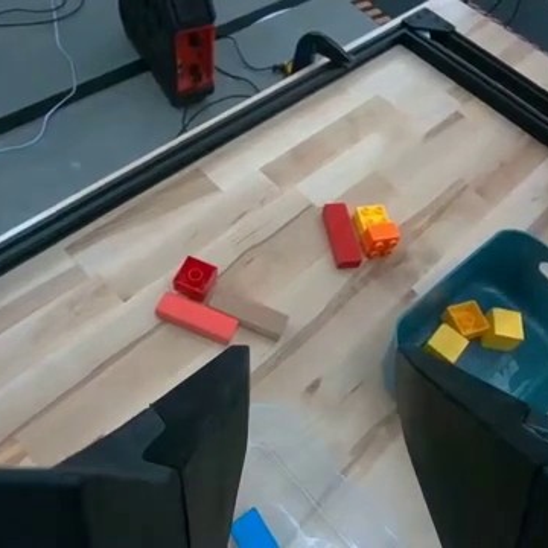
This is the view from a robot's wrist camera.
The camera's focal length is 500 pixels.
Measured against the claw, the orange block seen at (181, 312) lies left.
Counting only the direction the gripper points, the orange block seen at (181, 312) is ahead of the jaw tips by 0.323 m.
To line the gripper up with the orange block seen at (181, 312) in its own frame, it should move 0.102 m left and 0.130 m down.
